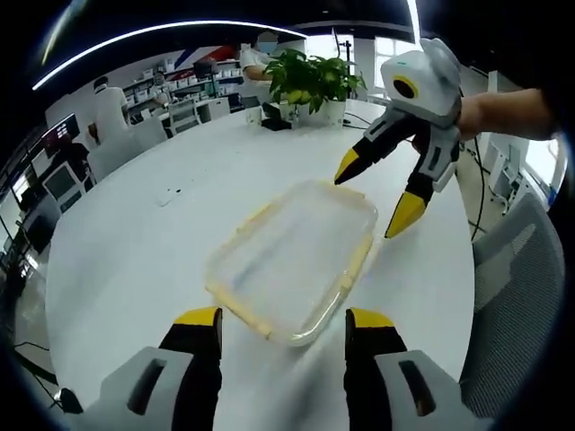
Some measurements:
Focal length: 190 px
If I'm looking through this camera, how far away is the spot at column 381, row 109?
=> 1.192 metres
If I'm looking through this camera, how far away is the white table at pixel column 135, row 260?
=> 0.237 metres
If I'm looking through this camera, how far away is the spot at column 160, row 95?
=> 3.041 metres
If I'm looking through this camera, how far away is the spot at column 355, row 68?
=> 3.651 metres
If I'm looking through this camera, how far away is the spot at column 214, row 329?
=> 0.079 metres
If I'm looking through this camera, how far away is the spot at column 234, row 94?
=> 3.917 metres
